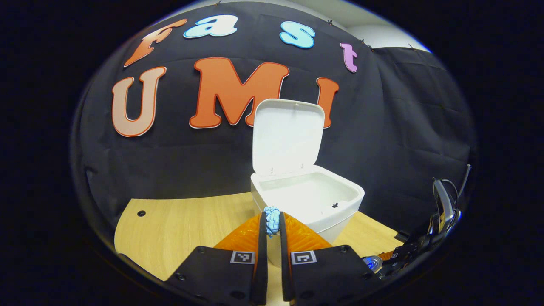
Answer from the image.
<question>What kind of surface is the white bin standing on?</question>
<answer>A light wooden tabletop</answer>
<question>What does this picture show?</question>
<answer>A gripper with orange and black fingers holds a small crumpled blue item in front of a white bin with its lid raised, with large colourful letters on a black curtain behind.</answer>
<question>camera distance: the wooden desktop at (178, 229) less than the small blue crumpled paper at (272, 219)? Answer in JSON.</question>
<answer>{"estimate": false}</answer>
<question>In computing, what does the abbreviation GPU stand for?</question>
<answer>Graphics processing unit</answer>
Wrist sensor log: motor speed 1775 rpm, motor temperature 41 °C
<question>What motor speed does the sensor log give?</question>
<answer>1775 rpm</answer>
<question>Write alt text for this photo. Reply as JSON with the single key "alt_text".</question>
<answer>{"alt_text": "Fisheye view of a gripper holding a small crumpled blue item in front of an open white bin, with colourful letters on a black curtain behind"}</answer>
